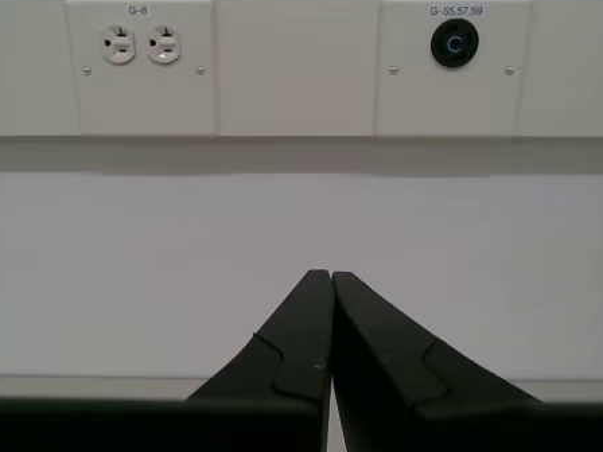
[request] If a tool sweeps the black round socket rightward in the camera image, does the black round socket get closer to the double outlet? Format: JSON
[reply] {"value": "no"}
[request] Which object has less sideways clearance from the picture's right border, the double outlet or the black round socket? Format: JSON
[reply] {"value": "the black round socket"}
